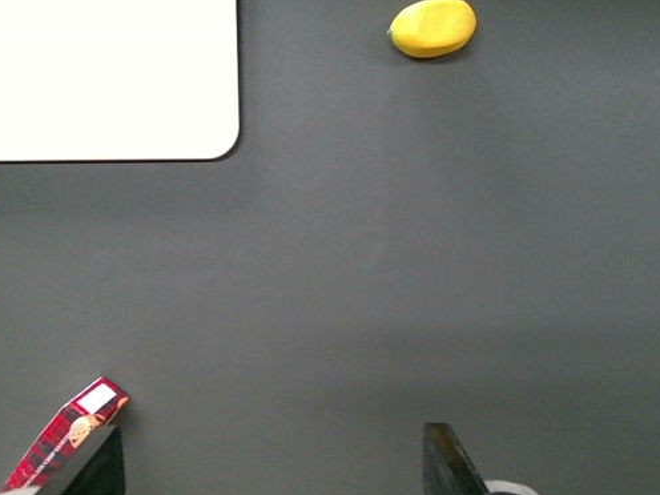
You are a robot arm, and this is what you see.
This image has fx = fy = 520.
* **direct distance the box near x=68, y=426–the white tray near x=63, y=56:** 387 millimeters
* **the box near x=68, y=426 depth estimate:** 507 millimeters
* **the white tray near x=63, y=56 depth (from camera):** 539 millimeters
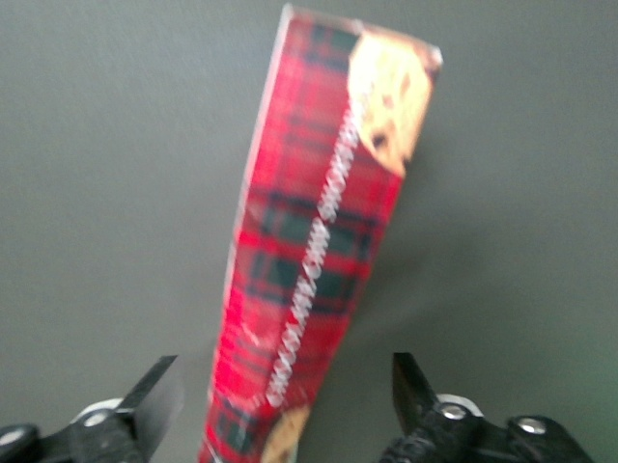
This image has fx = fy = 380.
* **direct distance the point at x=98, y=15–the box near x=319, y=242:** 146 millimeters
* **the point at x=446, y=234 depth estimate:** 186 millimeters
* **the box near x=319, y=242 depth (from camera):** 110 millimeters
